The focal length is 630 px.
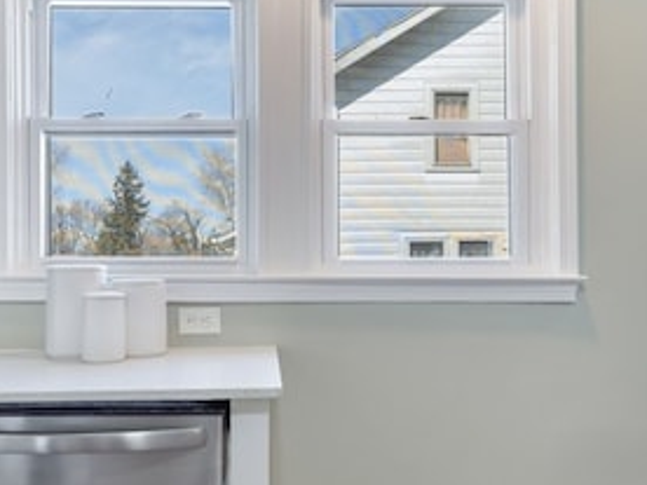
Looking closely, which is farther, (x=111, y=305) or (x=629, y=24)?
(x=629, y=24)

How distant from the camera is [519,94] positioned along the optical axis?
2034 mm

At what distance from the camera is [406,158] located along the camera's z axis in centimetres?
200

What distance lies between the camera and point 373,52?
79.3 inches

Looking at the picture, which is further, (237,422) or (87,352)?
(87,352)

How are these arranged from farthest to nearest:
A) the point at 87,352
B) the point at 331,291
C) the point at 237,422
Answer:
the point at 331,291 → the point at 87,352 → the point at 237,422

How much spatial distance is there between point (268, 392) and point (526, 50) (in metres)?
1.37

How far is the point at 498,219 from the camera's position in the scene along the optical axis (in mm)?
2034

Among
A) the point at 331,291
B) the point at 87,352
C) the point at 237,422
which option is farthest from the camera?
the point at 331,291

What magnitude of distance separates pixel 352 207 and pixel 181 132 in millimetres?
577

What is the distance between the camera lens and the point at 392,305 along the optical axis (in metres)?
1.89

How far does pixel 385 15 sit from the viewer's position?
2021mm

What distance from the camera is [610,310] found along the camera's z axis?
6.44 ft

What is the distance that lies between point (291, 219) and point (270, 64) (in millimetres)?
457

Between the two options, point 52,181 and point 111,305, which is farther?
point 52,181

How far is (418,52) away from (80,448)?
1.50 meters

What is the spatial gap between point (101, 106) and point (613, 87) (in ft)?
5.10

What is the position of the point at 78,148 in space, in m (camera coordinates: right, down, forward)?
(-0.77, -0.29, 1.93)

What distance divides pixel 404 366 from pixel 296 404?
0.34m

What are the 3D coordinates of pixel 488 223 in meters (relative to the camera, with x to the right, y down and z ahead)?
(0.51, -0.06, 2.03)

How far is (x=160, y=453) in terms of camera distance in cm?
125

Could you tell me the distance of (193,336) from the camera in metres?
1.83

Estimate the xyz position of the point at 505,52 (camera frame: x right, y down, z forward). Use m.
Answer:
(0.56, -0.59, 2.05)
